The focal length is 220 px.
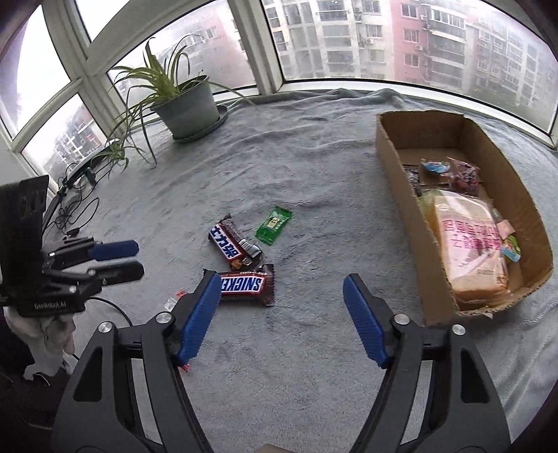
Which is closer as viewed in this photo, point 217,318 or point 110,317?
point 217,318

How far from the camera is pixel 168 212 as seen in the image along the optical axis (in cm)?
31.5

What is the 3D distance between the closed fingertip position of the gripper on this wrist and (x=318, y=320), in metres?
0.08

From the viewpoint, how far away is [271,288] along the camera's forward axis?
0.664ft

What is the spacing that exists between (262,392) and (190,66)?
28.75 inches

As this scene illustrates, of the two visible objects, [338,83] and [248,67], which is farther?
[248,67]

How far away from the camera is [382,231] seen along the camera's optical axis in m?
0.21

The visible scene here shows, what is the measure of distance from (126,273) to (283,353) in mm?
153

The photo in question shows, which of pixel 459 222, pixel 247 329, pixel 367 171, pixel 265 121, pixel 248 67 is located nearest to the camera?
pixel 459 222

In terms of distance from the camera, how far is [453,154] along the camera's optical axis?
240 mm

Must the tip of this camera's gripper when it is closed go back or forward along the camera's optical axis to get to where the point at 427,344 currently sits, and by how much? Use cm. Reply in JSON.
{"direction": "back", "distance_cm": 7.3}

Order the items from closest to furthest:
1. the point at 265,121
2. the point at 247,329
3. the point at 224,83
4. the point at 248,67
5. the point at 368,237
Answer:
the point at 247,329 → the point at 368,237 → the point at 265,121 → the point at 248,67 → the point at 224,83

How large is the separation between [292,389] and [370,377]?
6.9cm

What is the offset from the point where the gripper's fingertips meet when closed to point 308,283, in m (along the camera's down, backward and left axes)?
(0.025, -0.073, -0.026)

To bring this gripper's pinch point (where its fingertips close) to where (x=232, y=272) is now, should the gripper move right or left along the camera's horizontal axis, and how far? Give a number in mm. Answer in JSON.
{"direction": "left", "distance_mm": 49}

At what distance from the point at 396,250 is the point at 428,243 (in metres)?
0.06

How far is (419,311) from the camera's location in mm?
156

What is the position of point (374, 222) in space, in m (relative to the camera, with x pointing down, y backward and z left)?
(0.002, -0.222, -0.104)

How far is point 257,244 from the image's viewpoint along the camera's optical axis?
0.24 m

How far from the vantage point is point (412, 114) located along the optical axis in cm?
22.9

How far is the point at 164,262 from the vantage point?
258 millimetres

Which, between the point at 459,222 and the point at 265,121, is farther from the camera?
the point at 265,121

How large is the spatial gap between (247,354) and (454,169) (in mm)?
316

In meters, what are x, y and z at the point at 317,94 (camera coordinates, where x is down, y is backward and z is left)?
(-0.284, -0.422, -0.084)

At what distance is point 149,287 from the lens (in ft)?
0.79

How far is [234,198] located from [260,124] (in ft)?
0.64

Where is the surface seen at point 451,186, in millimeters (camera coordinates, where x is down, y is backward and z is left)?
(-43, -205, -215)
